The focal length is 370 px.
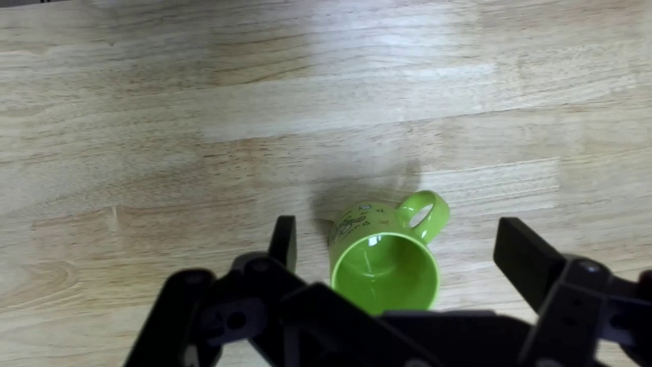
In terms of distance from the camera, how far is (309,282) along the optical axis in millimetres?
394

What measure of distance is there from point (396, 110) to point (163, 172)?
23.4 cm

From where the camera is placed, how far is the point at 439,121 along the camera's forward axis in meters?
0.358

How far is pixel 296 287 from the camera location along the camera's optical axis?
4.01 inches

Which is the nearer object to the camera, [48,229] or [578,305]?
[578,305]

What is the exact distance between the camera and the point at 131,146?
14.16 inches

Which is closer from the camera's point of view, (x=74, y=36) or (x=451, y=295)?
(x=74, y=36)

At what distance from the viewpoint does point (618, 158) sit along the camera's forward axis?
1.209 ft

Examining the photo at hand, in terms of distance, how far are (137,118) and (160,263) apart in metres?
0.148

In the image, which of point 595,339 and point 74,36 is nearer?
point 595,339

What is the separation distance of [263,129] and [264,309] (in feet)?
0.874

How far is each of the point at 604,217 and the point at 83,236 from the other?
531 millimetres

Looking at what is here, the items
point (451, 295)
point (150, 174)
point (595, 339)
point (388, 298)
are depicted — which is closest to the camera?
point (595, 339)

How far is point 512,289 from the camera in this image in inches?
15.70

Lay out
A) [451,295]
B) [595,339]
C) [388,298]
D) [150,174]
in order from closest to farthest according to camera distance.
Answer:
[595,339] → [388,298] → [150,174] → [451,295]

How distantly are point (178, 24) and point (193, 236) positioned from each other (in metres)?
0.202

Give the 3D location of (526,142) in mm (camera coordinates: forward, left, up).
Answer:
(364, -194, 41)

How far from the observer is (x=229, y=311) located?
0.368 feet

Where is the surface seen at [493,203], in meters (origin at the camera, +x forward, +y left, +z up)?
(0.377, -0.167, -0.018)

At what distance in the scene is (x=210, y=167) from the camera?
36.5 cm

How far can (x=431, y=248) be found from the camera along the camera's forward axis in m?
0.387

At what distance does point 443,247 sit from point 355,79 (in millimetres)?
192

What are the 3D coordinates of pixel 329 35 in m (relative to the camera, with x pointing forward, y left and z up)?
(0.340, -0.001, 0.137)
